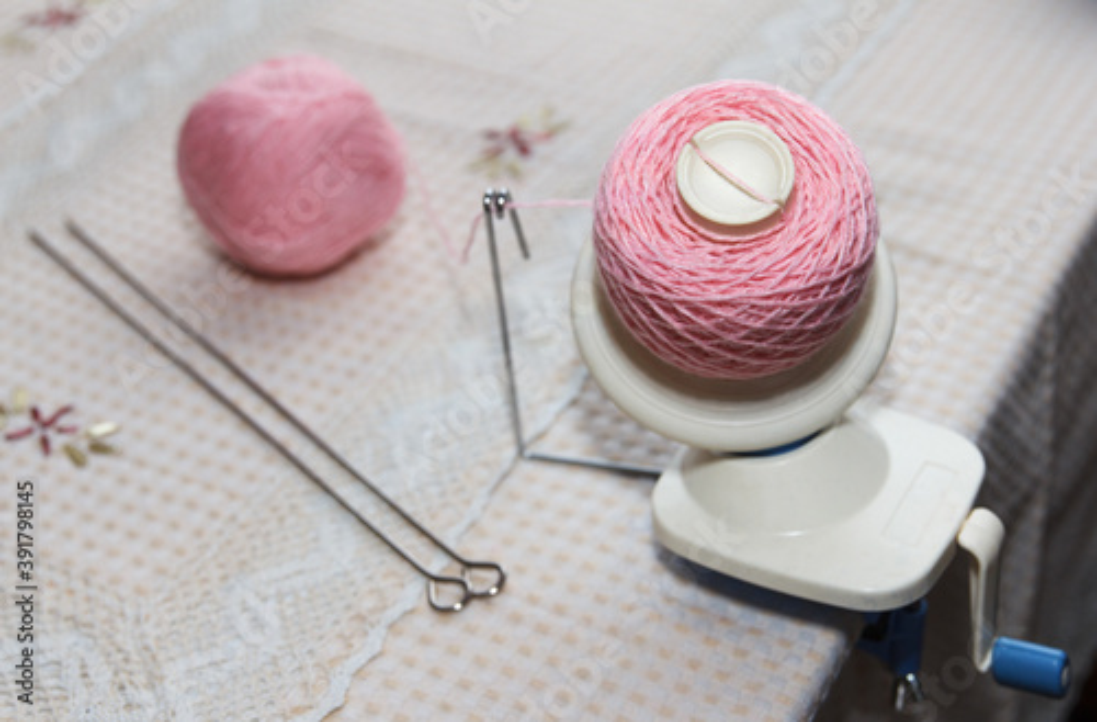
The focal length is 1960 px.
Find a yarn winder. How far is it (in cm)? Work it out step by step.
Pixel: (806, 446)
Edges: (604, 178), (1038, 692)
Size in pixels = sqrt((1038 - 604)^2 + (692 - 178)^2) = 673 px
True size ≈ 23.6 cm
Depth = focal length * true size / size in pixels = 1960 * 23.6 / 673 = 68.7 cm
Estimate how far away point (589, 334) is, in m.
0.692
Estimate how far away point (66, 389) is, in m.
0.830
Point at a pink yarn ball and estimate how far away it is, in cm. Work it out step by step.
Pixel: (747, 264)
Edges: (654, 354), (823, 115)
Size in pixels = sqrt((823 - 654)^2 + (354 - 115)^2) = 293 px
True size ≈ 9.6 cm
Depth = focal length * true size / size in pixels = 1960 * 9.6 / 293 = 64.2 cm
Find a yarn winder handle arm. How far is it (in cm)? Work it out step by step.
Pixel: (984, 619)
Edges: (966, 521), (1034, 692)
Size in pixels = sqrt((1034 - 966)^2 + (692 - 521)^2) = 184 px
True size ≈ 6.6 cm
Depth = focal length * true size / size in pixels = 1960 * 6.6 / 184 = 70.3 cm
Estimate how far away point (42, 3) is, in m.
1.052
